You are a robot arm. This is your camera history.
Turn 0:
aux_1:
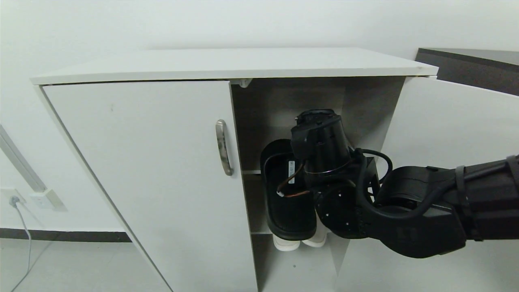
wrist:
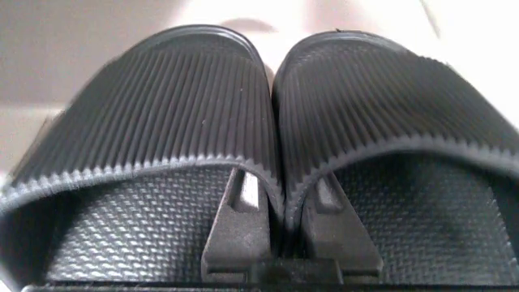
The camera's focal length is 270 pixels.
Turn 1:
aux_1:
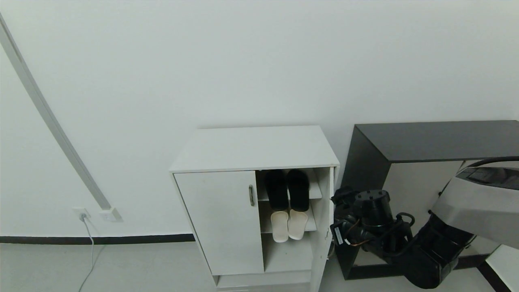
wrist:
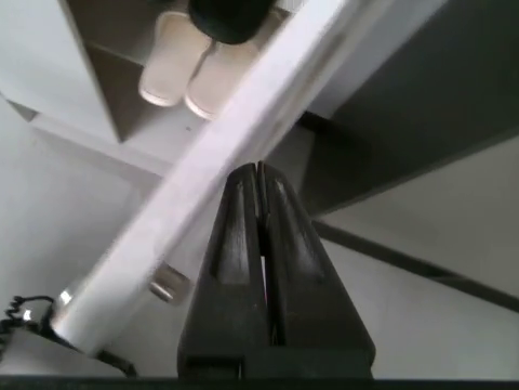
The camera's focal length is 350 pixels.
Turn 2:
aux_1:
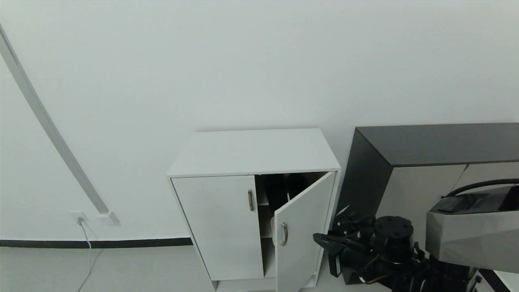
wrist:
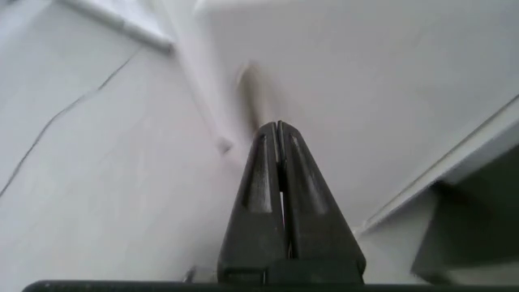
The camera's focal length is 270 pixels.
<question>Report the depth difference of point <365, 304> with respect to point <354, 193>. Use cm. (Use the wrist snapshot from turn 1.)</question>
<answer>roughly 37.5 cm</answer>
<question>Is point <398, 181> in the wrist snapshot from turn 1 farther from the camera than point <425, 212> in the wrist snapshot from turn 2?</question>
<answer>no</answer>
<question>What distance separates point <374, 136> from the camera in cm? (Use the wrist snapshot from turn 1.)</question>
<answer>roughly 65.9 cm</answer>
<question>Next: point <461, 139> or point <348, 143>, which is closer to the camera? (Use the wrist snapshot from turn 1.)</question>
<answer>point <461, 139></answer>
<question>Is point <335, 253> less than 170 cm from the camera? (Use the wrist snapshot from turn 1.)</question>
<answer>yes</answer>
